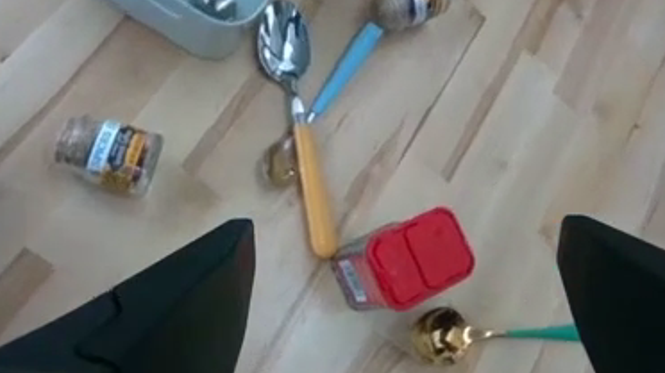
In this wrist-cam shot, is the jar near (104,149) right of the fingers? (yes/no)
No

Checking: how far is the jar near (104,149) from my camera right now?
13.6 inches

